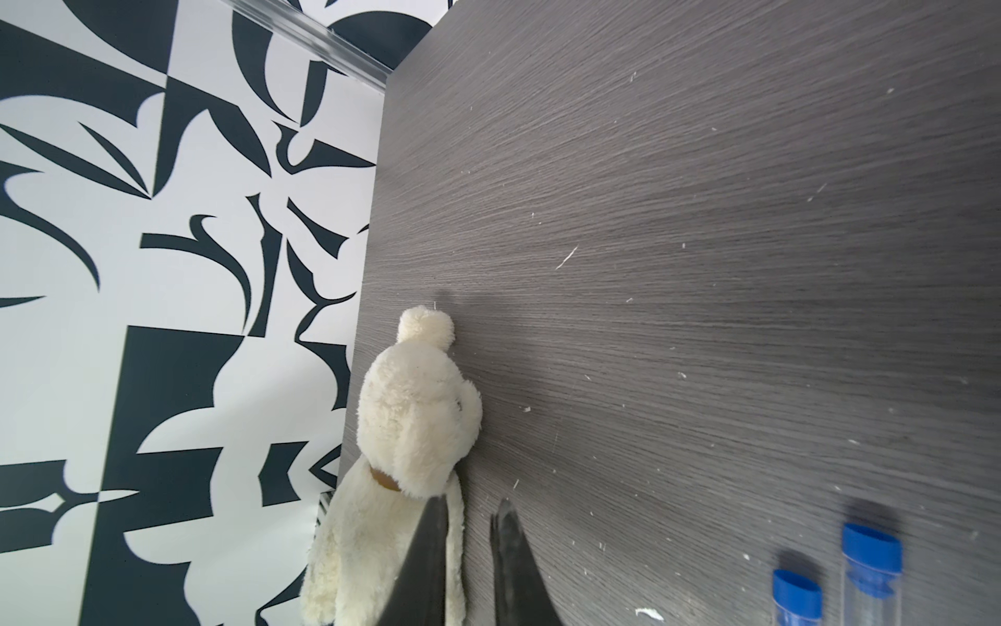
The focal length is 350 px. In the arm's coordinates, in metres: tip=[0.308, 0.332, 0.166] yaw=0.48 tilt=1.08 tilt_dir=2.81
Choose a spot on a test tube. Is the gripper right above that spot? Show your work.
Test tube: pixel (874, 551)
Going straight down, the gripper lands at: (485, 515)
Error right in the picture ~ 0.056 m
Error up in the picture ~ -0.021 m
Picture right, in the arm's axes = (cos(yaw), sin(yaw)) = (cos(0.48), sin(0.48)) = (0.887, 0.462)
Picture up, in the arm's axes = (-sin(yaw), cos(yaw)) = (-0.462, 0.887)
Move = error right * picture right + error up * picture up = 0.056 * (0.887, 0.462) + (-0.021) * (-0.462, 0.887) = (0.059, 0.007) m
Target = tip + move = (0.308, 0.332) + (0.059, 0.007) = (0.367, 0.339) m
Length of the move = sqrt(0.059**2 + 0.007**2) = 0.059 m
Lined up (within 0.02 m)? 0.059 >= 0.02, so no
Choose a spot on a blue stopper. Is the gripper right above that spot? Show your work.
Blue stopper: pixel (797, 594)
Going straight down, the gripper lands at: (485, 515)
Error right in the picture ~ 0.031 m
Error up in the picture ~ -0.043 m
Picture right, in the arm's axes = (cos(yaw), sin(yaw)) = (cos(0.48), sin(0.48)) = (0.887, 0.462)
Picture up, in the arm's axes = (-sin(yaw), cos(yaw)) = (-0.462, 0.887)
Move = error right * picture right + error up * picture up = 0.031 * (0.887, 0.462) + (-0.043) * (-0.462, 0.887) = (0.047, -0.024) m
Target = tip + move = (0.308, 0.332) + (0.047, -0.024) = (0.355, 0.308) m
Length of the move = sqrt(0.047**2 + (-0.024)**2) = 0.053 m
Lined up (within 0.02 m)? 0.053 >= 0.02, so no
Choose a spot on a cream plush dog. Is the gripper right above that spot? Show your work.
Cream plush dog: pixel (418, 405)
Going straight down, the gripper lands at: (485, 515)
Error right in the picture ~ -0.158 m
Error up in the picture ~ 0.026 m
Picture right, in the arm's axes = (cos(yaw), sin(yaw)) = (cos(0.48), sin(0.48)) = (0.887, 0.462)
Picture up, in the arm's axes = (-sin(yaw), cos(yaw)) = (-0.462, 0.887)
Move = error right * picture right + error up * picture up = -0.158 * (0.887, 0.462) + 0.026 * (-0.462, 0.887) = (-0.152, -0.050) m
Target = tip + move = (0.308, 0.332) + (-0.152, -0.050) = (0.156, 0.282) m
Length of the move = sqrt((-0.152)**2 + (-0.050)**2) = 0.160 m
Lined up (within 0.02 m)? 0.160 >= 0.02, so no
